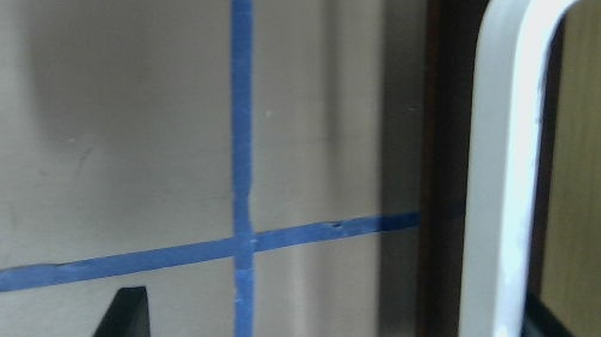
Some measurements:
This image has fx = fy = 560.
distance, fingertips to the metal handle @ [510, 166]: 6.5 centimetres
